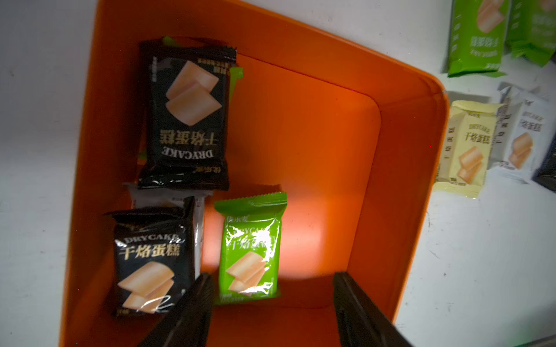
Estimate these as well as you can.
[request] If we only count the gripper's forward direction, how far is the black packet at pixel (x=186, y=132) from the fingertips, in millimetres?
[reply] 48 mm along the approach axis.
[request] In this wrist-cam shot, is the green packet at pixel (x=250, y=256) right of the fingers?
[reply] No.
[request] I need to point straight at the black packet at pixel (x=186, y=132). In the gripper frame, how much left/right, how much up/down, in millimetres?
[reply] In the tool frame, pointing the fingers straight at the black packet at pixel (x=186, y=132) calls for a shift of 52 mm to the left and 55 mm up.
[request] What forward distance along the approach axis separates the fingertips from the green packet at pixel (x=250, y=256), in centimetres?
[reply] Close to 3.9 cm.
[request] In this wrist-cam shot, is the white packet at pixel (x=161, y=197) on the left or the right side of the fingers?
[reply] Going by the photo, left.
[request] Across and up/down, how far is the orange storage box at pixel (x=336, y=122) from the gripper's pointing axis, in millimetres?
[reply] Move 52 mm to the right and 48 mm up.
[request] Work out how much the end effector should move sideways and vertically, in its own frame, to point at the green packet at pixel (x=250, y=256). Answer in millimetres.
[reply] To line the gripper up with the green packet at pixel (x=250, y=256) in its own frame, it should move 19 mm to the left and 30 mm down.
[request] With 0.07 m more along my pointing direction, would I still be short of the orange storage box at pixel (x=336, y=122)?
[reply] Yes.
